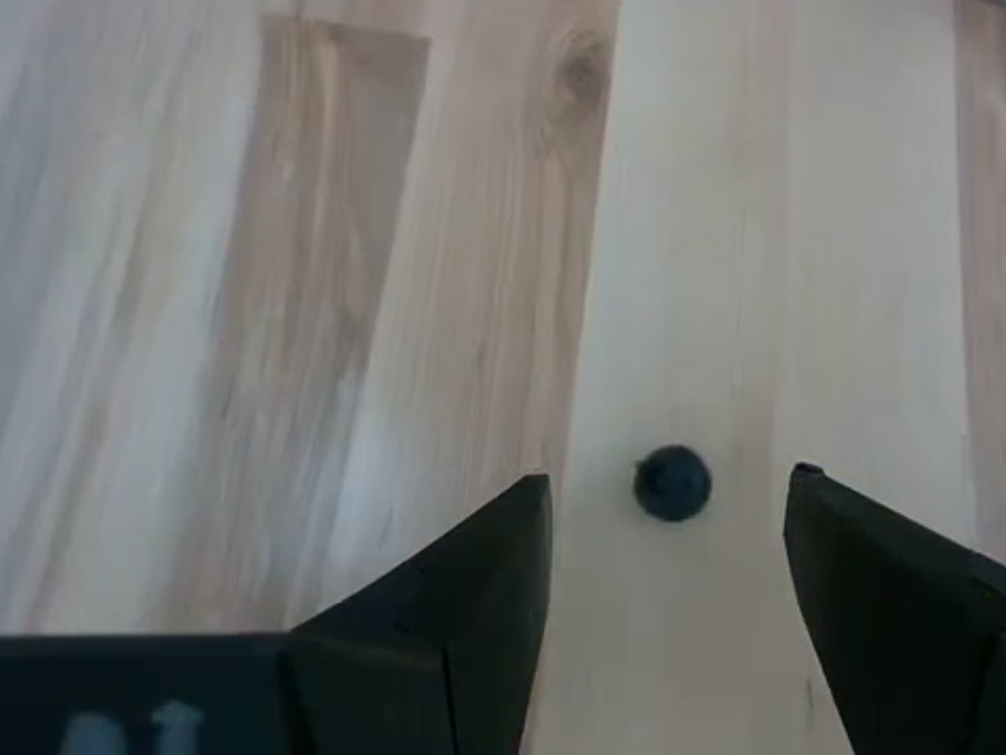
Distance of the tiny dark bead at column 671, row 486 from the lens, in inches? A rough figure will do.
Around 6 in.
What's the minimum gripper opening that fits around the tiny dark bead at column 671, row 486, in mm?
Around 16 mm.
